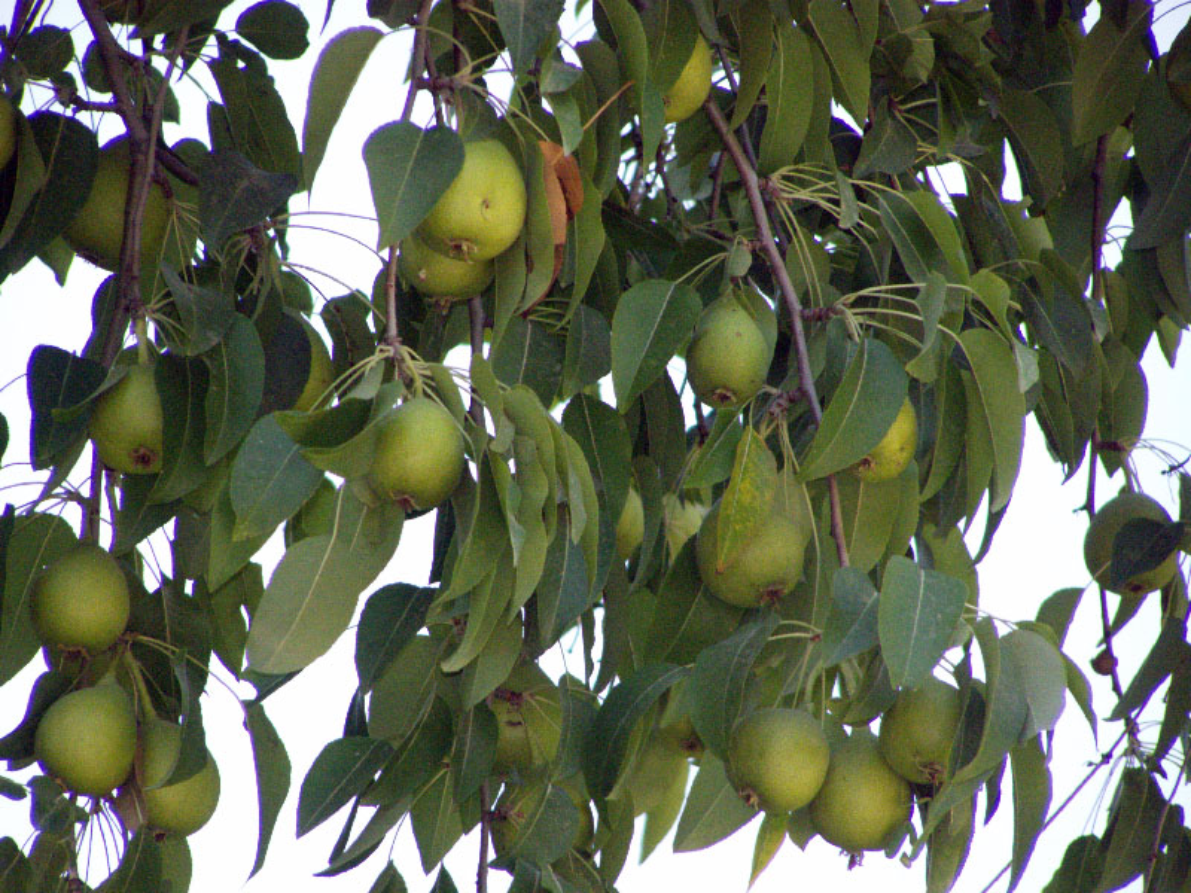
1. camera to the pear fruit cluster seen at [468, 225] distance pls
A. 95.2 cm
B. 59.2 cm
A. 95.2 cm
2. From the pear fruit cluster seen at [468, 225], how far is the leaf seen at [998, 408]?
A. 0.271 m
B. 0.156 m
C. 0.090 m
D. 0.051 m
A. 0.271 m
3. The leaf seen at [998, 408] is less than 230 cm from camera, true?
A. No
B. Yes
B. Yes
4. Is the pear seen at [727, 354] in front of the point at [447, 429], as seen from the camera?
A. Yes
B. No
B. No
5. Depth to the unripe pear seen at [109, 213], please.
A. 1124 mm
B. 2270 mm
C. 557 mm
A. 1124 mm
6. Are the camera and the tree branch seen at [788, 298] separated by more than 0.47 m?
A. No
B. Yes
B. Yes
